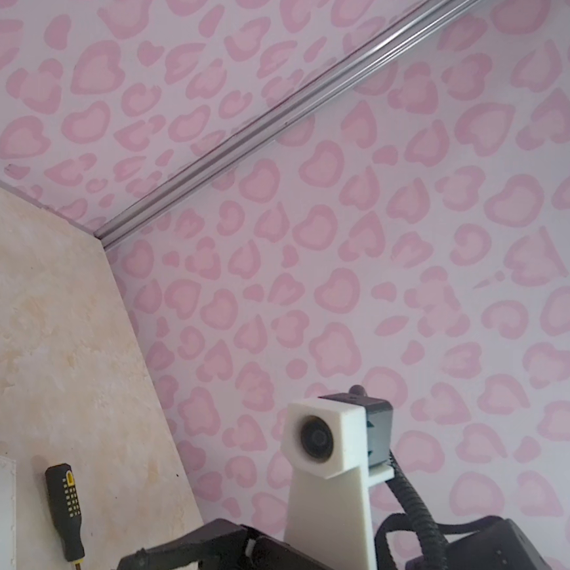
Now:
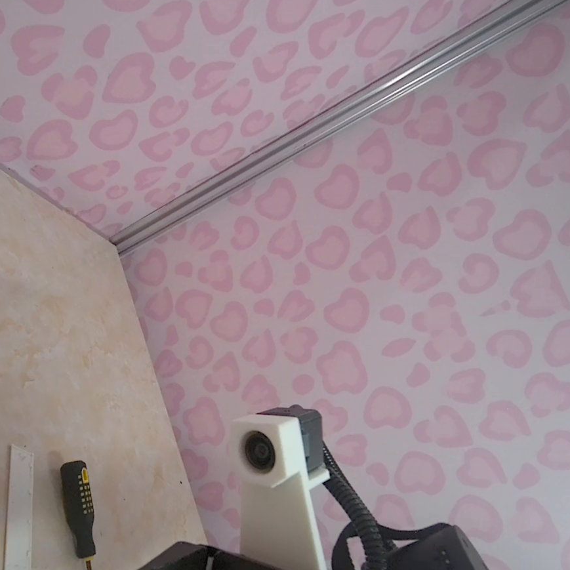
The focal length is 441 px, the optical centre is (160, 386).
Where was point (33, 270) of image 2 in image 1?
[10, 273]
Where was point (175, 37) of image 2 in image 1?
[140, 21]
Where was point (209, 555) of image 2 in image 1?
moved
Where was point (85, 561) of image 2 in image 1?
[74, 563]
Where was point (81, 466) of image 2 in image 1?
[66, 469]
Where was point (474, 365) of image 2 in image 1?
[470, 339]
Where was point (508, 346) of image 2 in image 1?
[504, 318]
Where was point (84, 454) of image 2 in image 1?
[70, 456]
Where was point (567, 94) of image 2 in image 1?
[556, 50]
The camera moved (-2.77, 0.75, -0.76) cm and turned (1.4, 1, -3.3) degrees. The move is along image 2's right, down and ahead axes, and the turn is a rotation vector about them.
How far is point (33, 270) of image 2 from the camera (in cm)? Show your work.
Match in image 1: (10, 273)
Lens distortion: small, but non-square pixels can throw off triangulation
Estimated depth ≈ 55.3 cm
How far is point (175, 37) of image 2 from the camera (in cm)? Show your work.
Match in image 1: (140, 21)
Lens distortion: small, but non-square pixels can throw off triangulation
Estimated depth ≈ 52.7 cm
